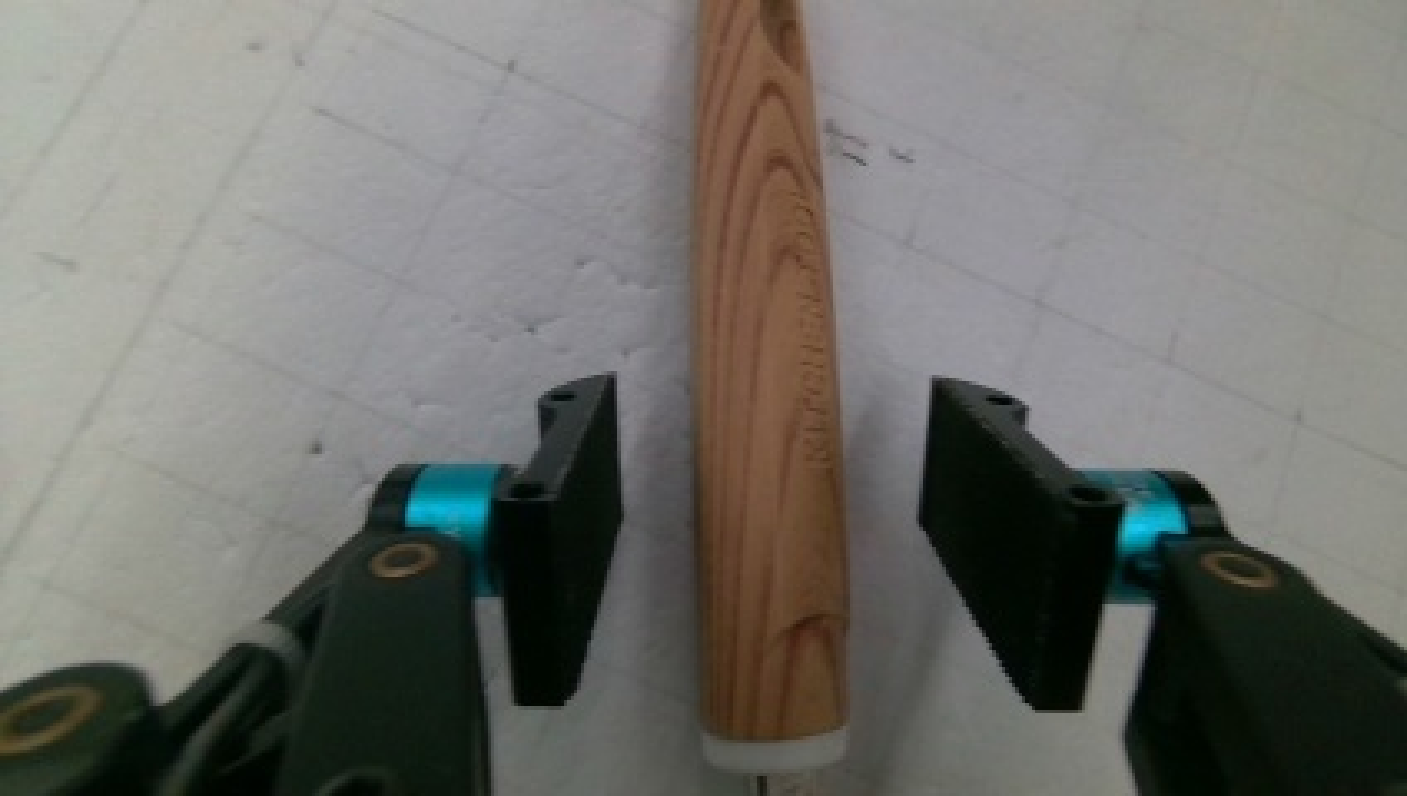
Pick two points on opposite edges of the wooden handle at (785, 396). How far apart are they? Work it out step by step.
Real size ~ 1.8 cm
Edge pixels: (695, 396), (837, 396)
Size in pixels = 837 - 695 = 142 px
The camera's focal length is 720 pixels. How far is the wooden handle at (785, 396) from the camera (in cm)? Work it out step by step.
Distance = focal length * real size / size in pixels = 720 * 1.8 / 142 = 9.1 cm
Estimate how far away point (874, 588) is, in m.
0.109
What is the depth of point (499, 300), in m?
0.110
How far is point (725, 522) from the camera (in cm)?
8.9
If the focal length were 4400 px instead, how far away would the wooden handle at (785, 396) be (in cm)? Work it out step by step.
Distance = focal length * real size / size in pixels = 4400 * 1.8 / 142 = 55.8 cm
